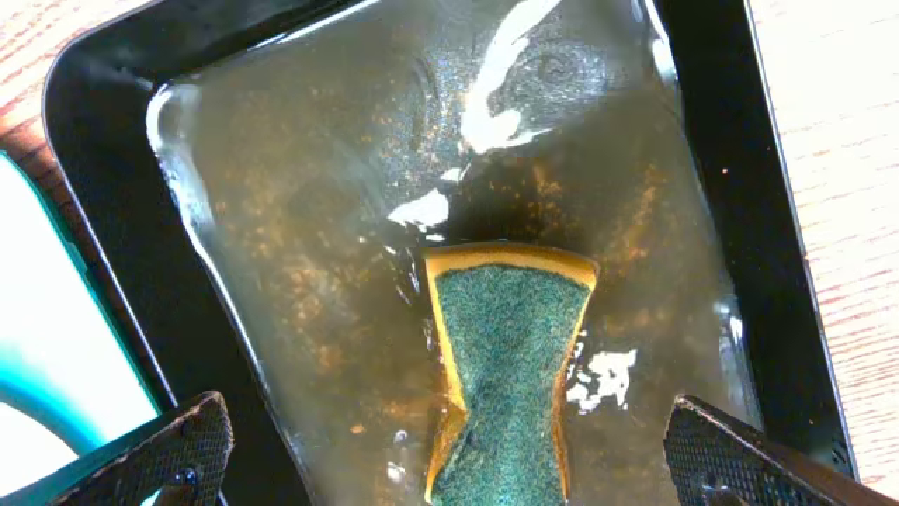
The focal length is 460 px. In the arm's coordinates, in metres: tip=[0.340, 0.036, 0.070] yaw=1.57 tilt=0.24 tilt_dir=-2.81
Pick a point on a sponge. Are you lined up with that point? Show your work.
Sponge: pixel (507, 373)
Spot straight below the gripper: (457, 331)
Offset right in the image ≈ 0.016 m
Offset up in the image ≈ -0.013 m
Image right, in the arm's axes = (cos(yaw), sin(yaw)) = (cos(1.57), sin(1.57)) = (0.001, 1.000)
Image up, in the arm's axes = (-sin(yaw), cos(yaw)) = (-1.000, 0.001)
Move = offset right × image right + offset up × image up = 0.016 × (0.001, 1.000) + (-0.013) × (-1.000, 0.001) = (0.013, 0.016) m
Target = tip + move = (0.340, 0.036) + (0.013, 0.016) = (0.353, 0.052) m
Distance to move = √(0.013² + 0.016²) = 0.021 m
Lined up (within 0.02 m)? 0.021 ≥ 0.02, so no
